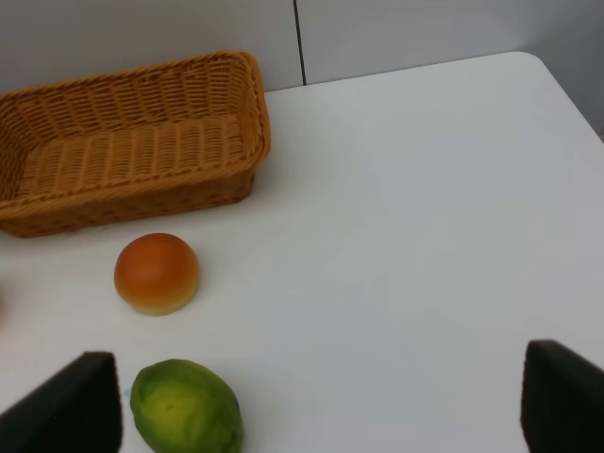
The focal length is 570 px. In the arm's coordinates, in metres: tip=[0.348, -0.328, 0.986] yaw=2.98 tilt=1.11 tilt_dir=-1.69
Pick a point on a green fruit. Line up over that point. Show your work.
Green fruit: pixel (186, 409)
Going straight down, the gripper lands: below the picture
Gap right in the picture ≈ -0.093 m
Gap up in the picture ≈ 0.091 m
Picture right, in the arm's axes = (cos(yaw), sin(yaw)) = (cos(2.98), sin(2.98)) = (-0.987, 0.161)
Picture up, in the arm's axes = (-sin(yaw), cos(yaw)) = (-0.161, -0.987)
Move = gap right × picture right + gap up × picture up = -0.093 × (-0.987, 0.161) + 0.091 × (-0.161, -0.987) = (0.077, -0.105) m
Goal = tip + move = (0.348, -0.328) + (0.077, -0.105) = (0.425, -0.433) m
Distance to move = √(0.077² + (-0.105)²) = 0.130 m
Lined up to begin with (within 0.02 m)? 0.130 ≥ 0.02, so no
